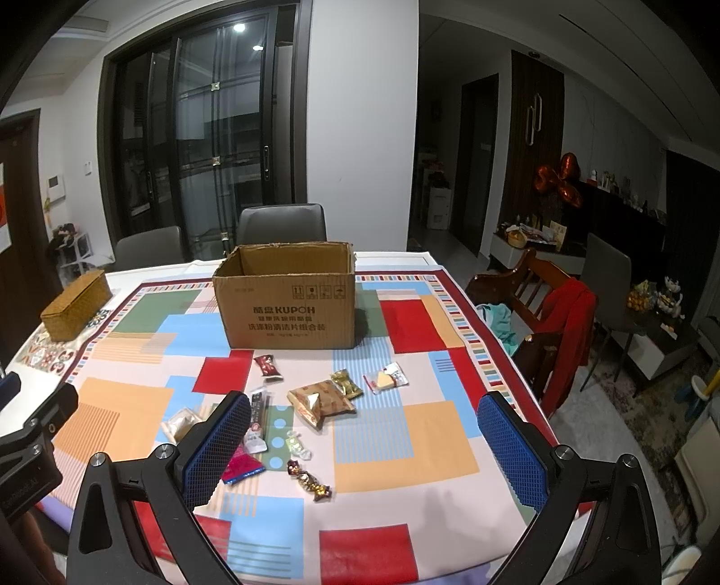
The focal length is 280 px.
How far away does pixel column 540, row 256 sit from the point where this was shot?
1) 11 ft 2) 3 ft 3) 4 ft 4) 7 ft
4
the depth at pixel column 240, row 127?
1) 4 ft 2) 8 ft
1
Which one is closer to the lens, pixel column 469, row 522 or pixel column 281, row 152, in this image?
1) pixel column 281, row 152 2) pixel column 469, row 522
2
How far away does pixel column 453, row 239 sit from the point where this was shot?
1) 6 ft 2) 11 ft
2
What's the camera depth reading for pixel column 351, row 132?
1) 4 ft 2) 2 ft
1
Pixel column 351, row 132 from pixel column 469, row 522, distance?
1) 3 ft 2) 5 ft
2
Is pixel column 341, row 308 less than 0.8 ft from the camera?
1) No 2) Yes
1
